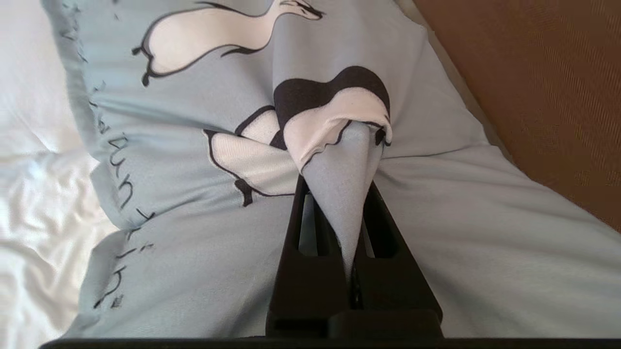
1. Looking at this photo, what's the depth of the point at 22,167?
Approx. 579 mm
2. Is the camera more than 390 mm away from the point at 56,147?
Yes
3. Compute the depth of the point at 54,186 in camera coordinates.
Approx. 568 mm
4. Can you estimate how far the point at 37,216 is from the point at 32,23?
Approx. 327 mm
5. Distance of the point at 36,30 from camera < 1300 mm?
Yes
6. For this image, determine the depth of the point at 37,216.
Approx. 541 mm
7. Estimate depth: the point at 32,23.
Approx. 524 mm
8. Compute the depth of the point at 50,226 in camera coordinates.
Approx. 535 mm
